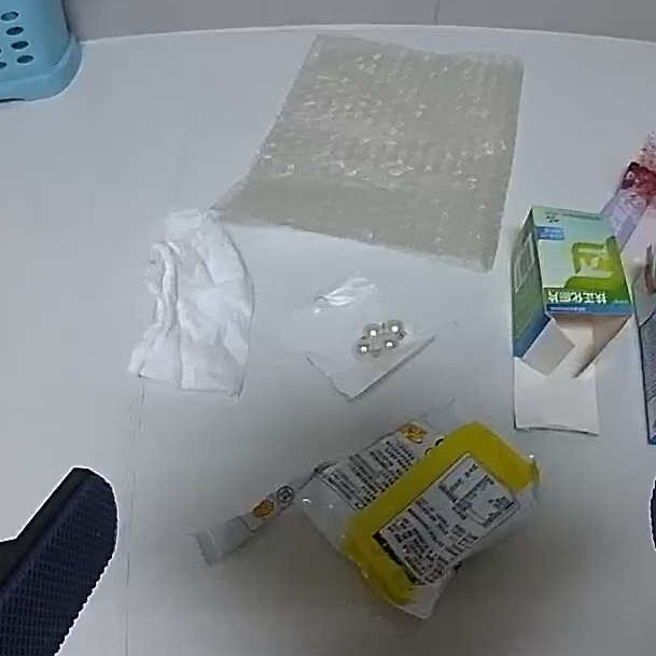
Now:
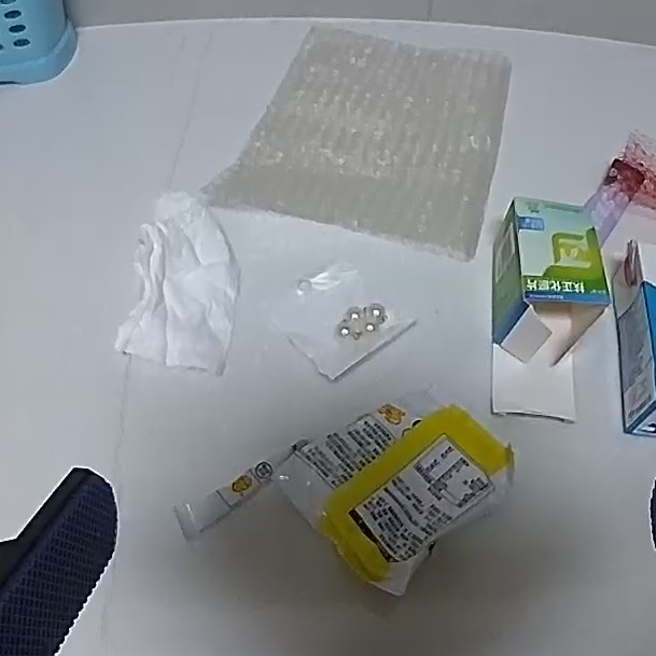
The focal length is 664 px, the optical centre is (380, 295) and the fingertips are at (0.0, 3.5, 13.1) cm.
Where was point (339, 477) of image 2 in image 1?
[362, 499]
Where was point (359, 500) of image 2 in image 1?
[383, 522]
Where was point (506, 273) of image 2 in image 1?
[526, 284]
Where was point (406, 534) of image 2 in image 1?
[432, 555]
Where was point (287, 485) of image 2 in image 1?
[309, 508]
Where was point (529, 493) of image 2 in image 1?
[554, 509]
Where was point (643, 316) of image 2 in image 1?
out of view
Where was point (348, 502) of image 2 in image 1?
[371, 524]
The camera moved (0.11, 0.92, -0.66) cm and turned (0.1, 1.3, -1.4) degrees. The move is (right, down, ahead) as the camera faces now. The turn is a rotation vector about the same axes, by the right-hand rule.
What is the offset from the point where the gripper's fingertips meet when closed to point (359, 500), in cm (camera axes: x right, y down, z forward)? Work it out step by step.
Match in image 1: (383, 522)
Lens distortion: too large to triangulate
Depth ≈ 29.6 cm
Right of the camera ≈ -1.0 cm
Down from the camera ≈ 9.4 cm
From the fingertips = (right, down, depth) - fingertips = (-1.0, 9.4, 29.6) - (0.0, 3.5, 13.1) = (-1.0, 5.9, 16.5) cm
Is that point where the fingertips would close? no
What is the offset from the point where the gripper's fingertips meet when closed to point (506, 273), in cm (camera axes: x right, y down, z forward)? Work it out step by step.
Match in image 1: (526, 284)
Lens distortion: small
Without the rotation = (526, 284) rotated by (-0.1, -1.3, 1.4) degrees = (510, 289)
Shift in y = 289 - 273 = 16 px
Pixels from centre = 289 - 295 = -6 px
Depth = (focal length * move down - pixels from centre * move ahead) / shift = (664 * 0.92 - (-6) * (-0.66)) / 16 = (610.88 - 3.96) / 16 = 606.92 / 16 = 37.9 cm
Right of the camera = (x - centre x) * depth / focal length = (506 - 380) * 37.9 / 664 = 7.2 cm
Down from the camera = (y - centre y) * depth / focal length = (273 - 295) * 37.9 / 664 = -1.3 cm
From the fingertips = (right, down, depth) - fingertips = (7.2, -1.3, 37.9) - (0.0, 3.5, 13.1) = (7.2, -4.8, 24.8) cm
Is that point where the fingertips would close? no
